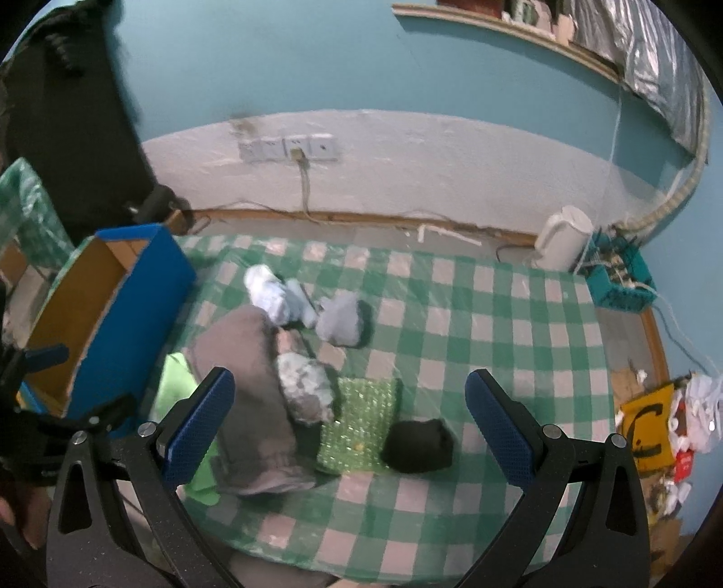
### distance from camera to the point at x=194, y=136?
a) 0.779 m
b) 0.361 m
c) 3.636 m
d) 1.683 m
a) 0.779 m

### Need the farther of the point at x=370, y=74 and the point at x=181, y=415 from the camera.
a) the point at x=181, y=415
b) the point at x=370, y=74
b) the point at x=370, y=74

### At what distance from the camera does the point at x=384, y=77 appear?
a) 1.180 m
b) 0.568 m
b) 0.568 m

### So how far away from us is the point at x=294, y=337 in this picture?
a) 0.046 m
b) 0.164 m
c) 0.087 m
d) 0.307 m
d) 0.307 m

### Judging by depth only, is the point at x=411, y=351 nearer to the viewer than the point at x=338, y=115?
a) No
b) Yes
b) Yes

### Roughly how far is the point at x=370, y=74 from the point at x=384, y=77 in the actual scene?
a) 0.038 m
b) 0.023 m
a) 0.038 m

